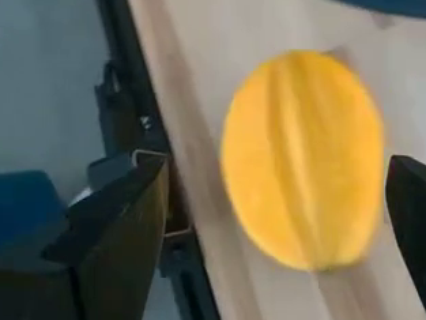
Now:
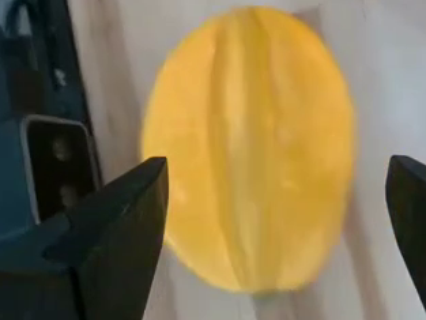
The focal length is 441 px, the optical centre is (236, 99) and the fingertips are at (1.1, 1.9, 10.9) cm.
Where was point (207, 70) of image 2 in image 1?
[265, 102]
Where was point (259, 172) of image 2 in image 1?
[313, 171]
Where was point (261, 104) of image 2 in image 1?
[310, 123]
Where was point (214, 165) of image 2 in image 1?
[279, 172]
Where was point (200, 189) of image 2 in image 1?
[270, 191]
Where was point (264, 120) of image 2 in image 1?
[313, 135]
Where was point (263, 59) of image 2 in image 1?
[307, 89]
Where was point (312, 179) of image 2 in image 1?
[355, 176]
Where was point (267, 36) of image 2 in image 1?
[308, 70]
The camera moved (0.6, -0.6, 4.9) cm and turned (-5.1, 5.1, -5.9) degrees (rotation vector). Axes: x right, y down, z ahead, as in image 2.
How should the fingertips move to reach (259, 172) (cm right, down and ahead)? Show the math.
Match in image 1: (313, 171)
Lens distortion: small
Corrected for the turn = (313, 171) rotated by (5.1, -5.1, 5.9) degrees = (267, 136)
Parallax in y = 136 - 172 = -36 px
Pixels from centre = 136 - 99 = 37 px
Depth = (focal length * move down - pixels from centre * move ahead) / parallax = (441 * (-0.6) - 37 * 4.9) / (-36) = (-264.6 - 181.3) / (-36) = -445.9 / (-36) = 12.4 cm
Right of the camera = (x - centre x) * depth / focal length = (259 - 236) * 12.4 / 441 = 0.6 cm
Down from the camera = (y - centre y) * depth / focal length = (172 - 99) * 12.4 / 441 = 2.1 cm
From the fingertips = (right, down, depth) - fingertips = (0.6, 2.1, 12.4) - (1.1, 1.9, 10.9) = (-0.5, 0.2, 1.5) cm
Between the fingers? maybe
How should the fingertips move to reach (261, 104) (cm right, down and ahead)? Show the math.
Match in image 1: (310, 123)
Lens distortion: small
Corrected for the turn = (310, 123) rotated by (5.1, -5.1, 5.9) degrees = (269, 89)
Parallax in y = 89 - 104 = -15 px
Pixels from centre = 89 - 99 = -10 px
Depth = (focal length * move down - pixels from centre * move ahead) / parallax = (441 * (-0.6) - (-10) * 4.9) / (-15) = (-264.6 - (-49)) / (-15) = -215.6 / (-15) = 14.4 cm
Right of the camera = (x - centre x) * depth / focal length = (261 - 236) * 14.4 / 441 = 0.8 cm
Down from the camera = (y - centre y) * depth / focal length = (104 - 99) * 14.4 / 441 = 0.2 cm
From the fingertips = (right, down, depth) - fingertips = (0.8, 0.2, 14.4) - (1.1, 1.9, 10.9) = (-0.3, -1.7, 3.5) cm
Between the fingers? no
